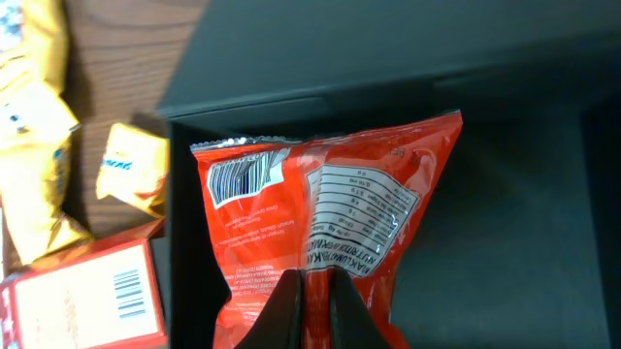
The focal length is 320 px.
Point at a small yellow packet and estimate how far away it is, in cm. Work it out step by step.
Pixel: (134, 164)
Endpoints: (128, 203), (147, 133)
Apparent size = √((147 − 128)² + (203 − 133)²) = 73 px
True size ≈ 5.1 cm
Depth = focal length × true size ÷ apparent size = 320 × 5.1 ÷ 73 = 22.4 cm
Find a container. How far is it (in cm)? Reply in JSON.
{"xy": [317, 67], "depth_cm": 12.6}
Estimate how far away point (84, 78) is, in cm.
27.3
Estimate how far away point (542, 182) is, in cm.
16.5
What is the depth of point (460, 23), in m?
0.115
